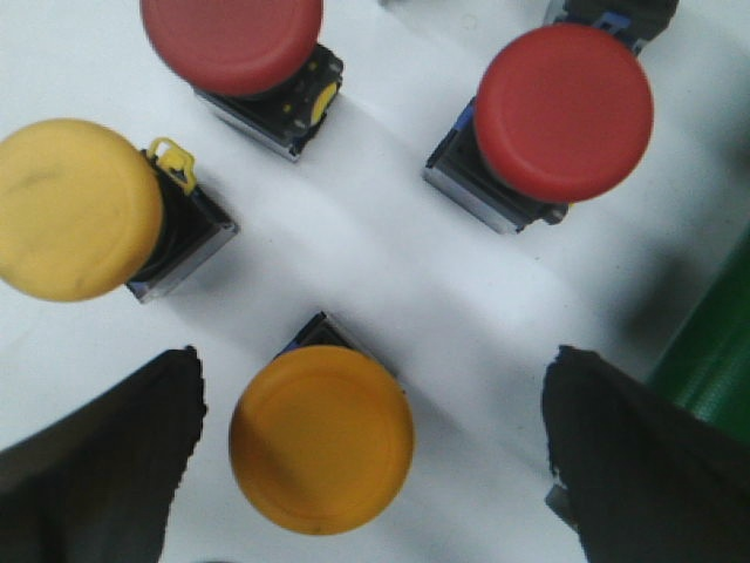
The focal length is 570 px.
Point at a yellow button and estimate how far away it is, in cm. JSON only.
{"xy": [82, 211], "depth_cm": 11.8}
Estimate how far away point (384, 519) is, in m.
0.191
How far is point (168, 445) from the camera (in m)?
0.100
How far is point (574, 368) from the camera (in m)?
0.107
